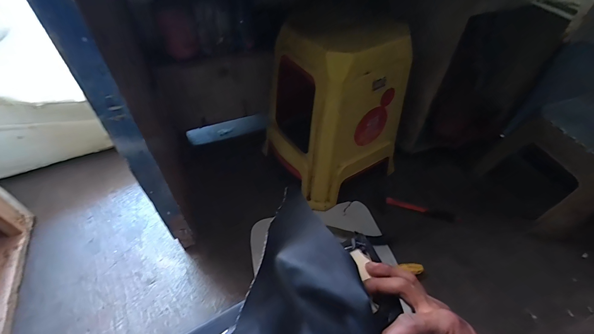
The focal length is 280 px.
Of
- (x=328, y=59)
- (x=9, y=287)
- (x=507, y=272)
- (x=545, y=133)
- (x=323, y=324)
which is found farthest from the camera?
(x=545, y=133)

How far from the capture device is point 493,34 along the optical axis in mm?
823

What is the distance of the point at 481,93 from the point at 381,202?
1.951ft

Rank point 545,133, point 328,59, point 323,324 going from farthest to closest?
1. point 545,133
2. point 328,59
3. point 323,324

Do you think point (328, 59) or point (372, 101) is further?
point (372, 101)

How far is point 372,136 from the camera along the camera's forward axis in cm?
79.8

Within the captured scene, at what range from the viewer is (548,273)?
2.653ft

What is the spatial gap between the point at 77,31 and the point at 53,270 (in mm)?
684

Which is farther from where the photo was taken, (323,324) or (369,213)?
(369,213)

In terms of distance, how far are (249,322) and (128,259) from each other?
0.667 metres

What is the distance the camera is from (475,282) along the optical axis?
0.783 meters

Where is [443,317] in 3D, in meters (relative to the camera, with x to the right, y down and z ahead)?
(0.151, 0.155, 0.293)

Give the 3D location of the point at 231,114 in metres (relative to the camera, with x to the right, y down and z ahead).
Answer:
(-0.247, -0.197, 1.072)

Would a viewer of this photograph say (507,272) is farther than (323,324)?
Yes

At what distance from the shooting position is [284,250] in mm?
330

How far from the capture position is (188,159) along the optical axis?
36.02 inches

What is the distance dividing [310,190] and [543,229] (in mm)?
747

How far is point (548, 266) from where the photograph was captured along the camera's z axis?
0.822 metres

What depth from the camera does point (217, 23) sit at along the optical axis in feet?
2.447

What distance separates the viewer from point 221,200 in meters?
0.965

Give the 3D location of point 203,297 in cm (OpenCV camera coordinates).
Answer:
(-23.8, 33.5, 72.8)

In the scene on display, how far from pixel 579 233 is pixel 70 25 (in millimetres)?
1384

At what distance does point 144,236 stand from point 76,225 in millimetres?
210
